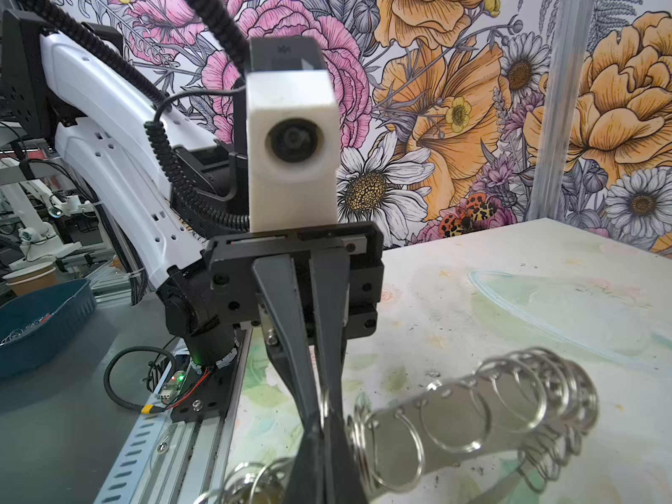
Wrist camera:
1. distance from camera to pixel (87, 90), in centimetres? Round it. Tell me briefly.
Pixel (87, 90) has a depth from the camera of 28 cm.
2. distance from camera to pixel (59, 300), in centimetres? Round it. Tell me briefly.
Pixel (59, 300) has a depth from the camera of 60 cm.
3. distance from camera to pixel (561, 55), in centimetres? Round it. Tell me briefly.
Pixel (561, 55) has a depth from the camera of 64 cm.
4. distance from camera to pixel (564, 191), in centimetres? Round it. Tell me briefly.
Pixel (564, 191) has a depth from the camera of 71 cm.
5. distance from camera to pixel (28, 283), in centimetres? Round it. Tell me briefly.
Pixel (28, 283) has a depth from the camera of 60 cm.
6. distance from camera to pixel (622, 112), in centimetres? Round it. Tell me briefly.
Pixel (622, 112) has a depth from the camera of 58 cm.
